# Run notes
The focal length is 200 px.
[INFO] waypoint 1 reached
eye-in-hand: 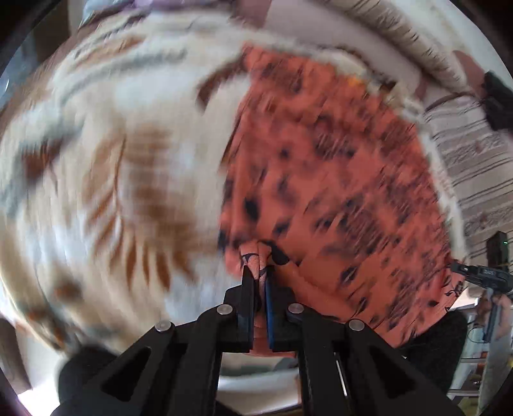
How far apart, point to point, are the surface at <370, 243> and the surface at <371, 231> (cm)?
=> 1.9 cm
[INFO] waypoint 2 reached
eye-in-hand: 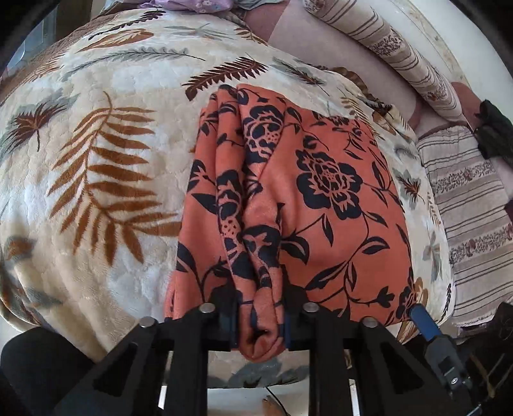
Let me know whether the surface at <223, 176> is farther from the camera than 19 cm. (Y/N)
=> N
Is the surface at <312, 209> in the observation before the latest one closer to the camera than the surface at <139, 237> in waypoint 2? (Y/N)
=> N
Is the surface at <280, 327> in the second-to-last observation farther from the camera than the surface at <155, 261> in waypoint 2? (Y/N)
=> N
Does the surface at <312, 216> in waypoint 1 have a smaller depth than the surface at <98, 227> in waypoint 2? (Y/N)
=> N
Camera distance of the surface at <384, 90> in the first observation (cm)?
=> 40.2 cm
